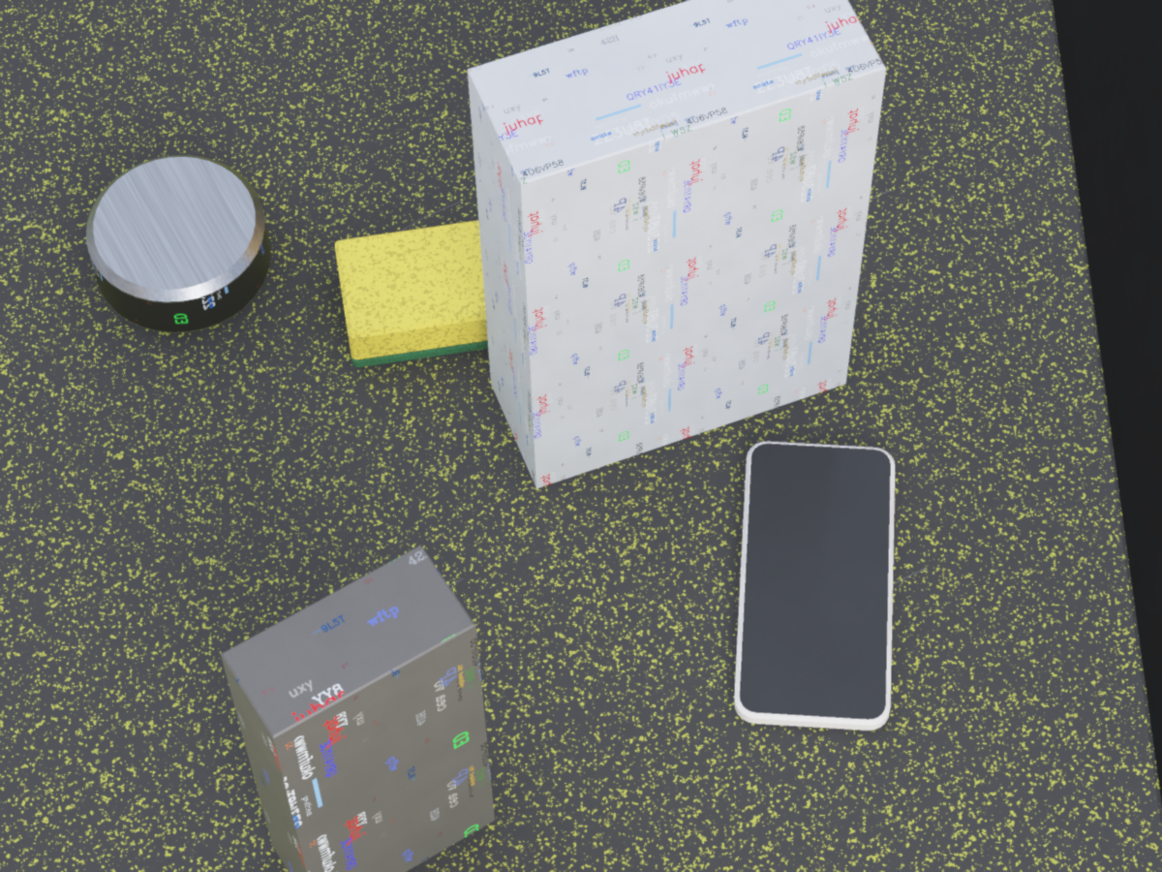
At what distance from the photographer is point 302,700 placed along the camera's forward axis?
1051mm

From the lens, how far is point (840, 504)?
4.246ft

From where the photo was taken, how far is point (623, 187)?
1.13 metres

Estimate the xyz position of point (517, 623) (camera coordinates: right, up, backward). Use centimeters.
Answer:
(-2.8, -8.4, -127.4)

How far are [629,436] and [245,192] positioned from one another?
0.732ft

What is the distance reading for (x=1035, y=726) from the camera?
1245mm

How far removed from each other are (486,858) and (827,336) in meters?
0.28

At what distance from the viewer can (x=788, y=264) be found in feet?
4.03

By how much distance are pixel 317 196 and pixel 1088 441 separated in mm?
393

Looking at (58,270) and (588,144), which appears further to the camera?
(58,270)

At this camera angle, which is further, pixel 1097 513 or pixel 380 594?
pixel 1097 513

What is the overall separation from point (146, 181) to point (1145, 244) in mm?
1003

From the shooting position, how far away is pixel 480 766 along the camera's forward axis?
1172mm

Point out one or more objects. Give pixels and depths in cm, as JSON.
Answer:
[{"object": "sponge", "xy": [413, 294], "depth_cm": 133.2}]

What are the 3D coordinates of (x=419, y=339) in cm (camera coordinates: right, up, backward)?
(-7.6, 4.5, -133.2)

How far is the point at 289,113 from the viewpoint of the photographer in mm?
1423

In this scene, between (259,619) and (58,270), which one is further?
(58,270)

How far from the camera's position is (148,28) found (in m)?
1.45
